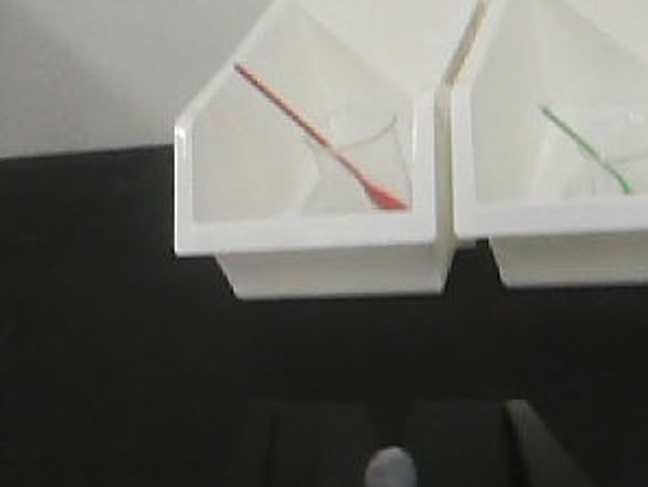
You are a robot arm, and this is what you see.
For my depth test, please say which of the spot at pixel (524, 40) and the spot at pixel (603, 468) is the farther object. The spot at pixel (524, 40).
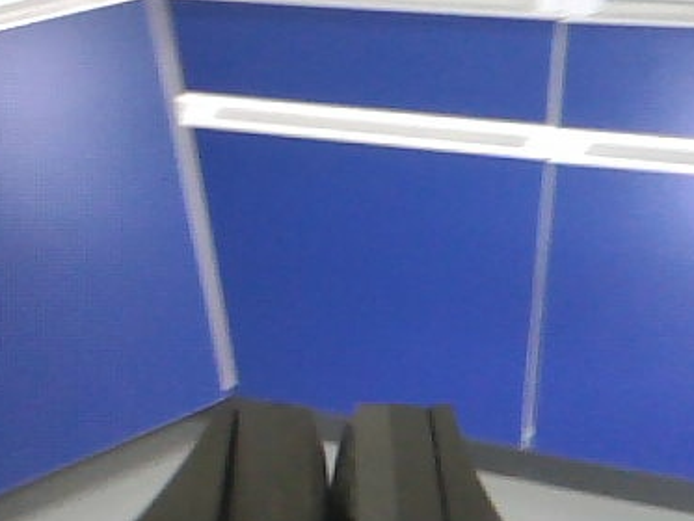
For my depth test, please say which of the spot at pixel (47, 294) and the spot at pixel (445, 73) is the farther object. The spot at pixel (47, 294).
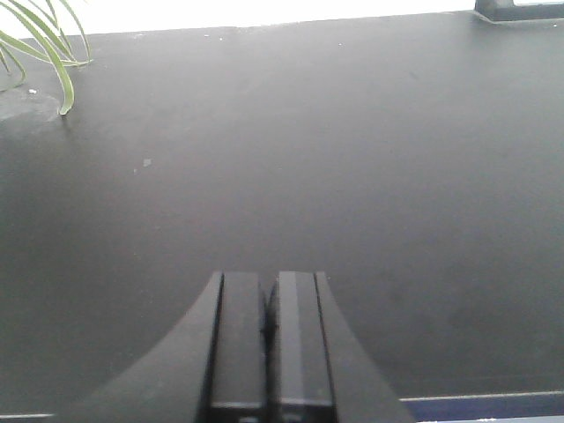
For my depth test, please say which of the spot at pixel (222, 157) and the spot at pixel (515, 389) is the farther object. The spot at pixel (222, 157).
